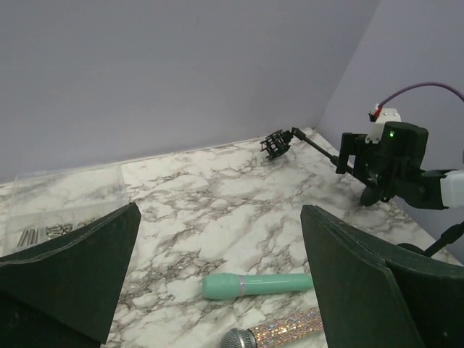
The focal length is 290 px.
fingertip approach distance the silver microphone seen at (272,333) = 1.5 cm
the teal microphone seen at (220,286) distance (gripper tips) = 37.2 cm
hand lateral shift for the silver microphone seen at (272,333) = right: 6.8 cm
